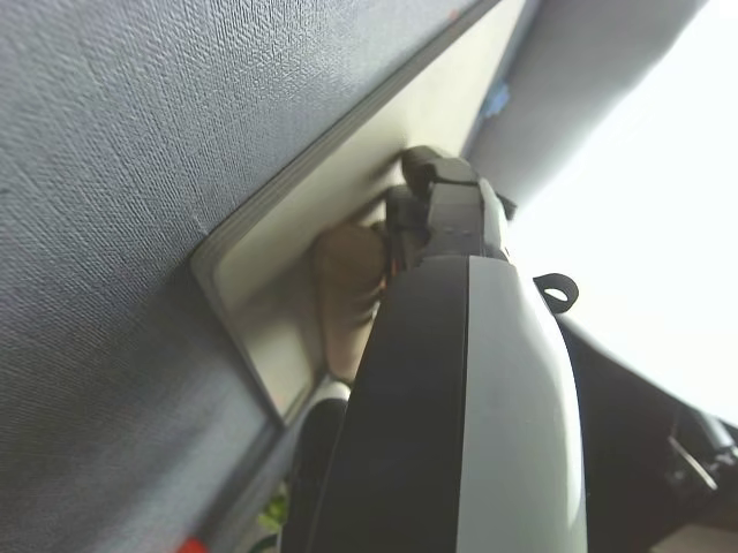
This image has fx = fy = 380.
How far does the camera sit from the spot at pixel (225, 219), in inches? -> About 3.9 inches.
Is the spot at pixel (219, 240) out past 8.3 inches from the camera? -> No.
